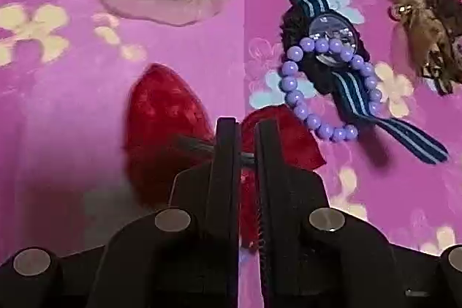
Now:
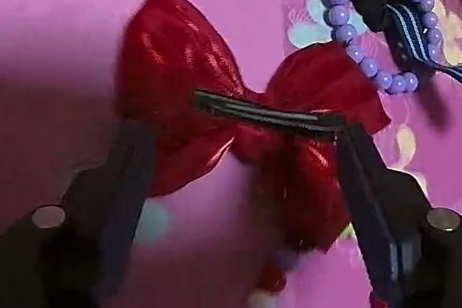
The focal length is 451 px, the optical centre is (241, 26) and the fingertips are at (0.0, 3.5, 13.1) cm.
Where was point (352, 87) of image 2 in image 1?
[295, 137]
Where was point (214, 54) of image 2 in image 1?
[192, 111]
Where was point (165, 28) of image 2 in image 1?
[158, 92]
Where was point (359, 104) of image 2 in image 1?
[299, 149]
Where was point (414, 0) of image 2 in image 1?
[355, 68]
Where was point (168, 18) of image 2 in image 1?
[160, 85]
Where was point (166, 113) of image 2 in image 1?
[153, 155]
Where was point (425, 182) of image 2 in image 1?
[365, 211]
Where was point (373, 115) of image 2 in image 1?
[311, 157]
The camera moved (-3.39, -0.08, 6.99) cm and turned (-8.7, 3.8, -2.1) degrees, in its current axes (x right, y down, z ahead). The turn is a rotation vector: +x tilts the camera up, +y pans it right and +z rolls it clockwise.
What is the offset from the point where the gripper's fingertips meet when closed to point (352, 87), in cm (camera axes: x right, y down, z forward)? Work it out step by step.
In image 1: (295, 137)
Lens distortion: small
Corrected for the turn = (295, 137) rotated by (8.7, -3.8, 2.1) degrees = (261, 67)
Shift in x = 261 - 352 = -91 px
Pixels from centre = 261 - 241 = 20 px
Depth = (focal length * move right - pixels from centre * move ahead) / shift = (451 * (-3.39) - 20 * 6.99) / (-91) = (-1528.89 - 139.8) / (-91) = -1668.69 / (-91) = 18.3 cm
Right of the camera = (x - centre x) * depth / focal length = (352 - 241) * 18.3 / 451 = 4.5 cm
Down from the camera = (y - centre y) * depth / focal length = (87 - 26) * 18.3 / 451 = 2.5 cm
From the fingertips = (right, down, depth) - fingertips = (4.5, 2.5, 18.3) - (0.0, 3.5, 13.1) = (4.5, -1.0, 5.2) cm
Between the fingers? no
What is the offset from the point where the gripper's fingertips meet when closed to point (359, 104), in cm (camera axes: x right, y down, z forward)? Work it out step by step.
In image 1: (299, 149)
Lens distortion: small
Corrected for the turn = (299, 149) rotated by (8.7, -3.8, 2.1) degrees = (264, 79)
Shift in x = 264 - 359 = -95 px
Pixels from centre = 264 - 241 = 23 px
Depth = (focal length * move right - pixels from centre * move ahead) / shift = (451 * (-3.39) - 23 * 6.99) / (-95) = (-1528.89 - 160.77) / (-95) = -1689.66 / (-95) = 17.8 cm
Right of the camera ~ 4.8 cm
Down from the camera ~ 3.2 cm
From the fingertips = (right, down, depth) - fingertips = (4.8, 3.2, 17.8) - (0.0, 3.5, 13.1) = (4.8, -0.3, 4.7) cm
Between the fingers? no
